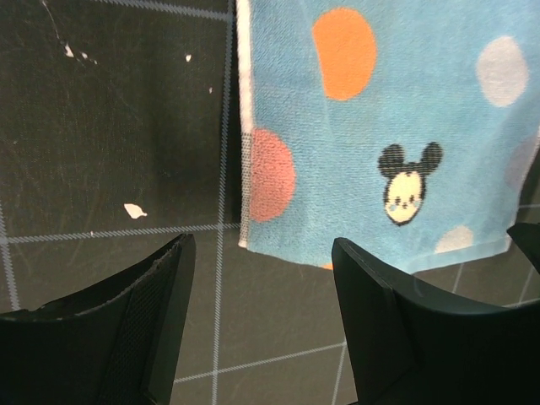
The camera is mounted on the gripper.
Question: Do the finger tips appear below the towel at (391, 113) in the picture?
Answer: Yes.

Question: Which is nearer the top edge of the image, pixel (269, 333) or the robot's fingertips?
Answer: The robot's fingertips.

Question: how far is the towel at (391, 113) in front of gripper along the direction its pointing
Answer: 9.2 cm.

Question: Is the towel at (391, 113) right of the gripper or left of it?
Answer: Right.

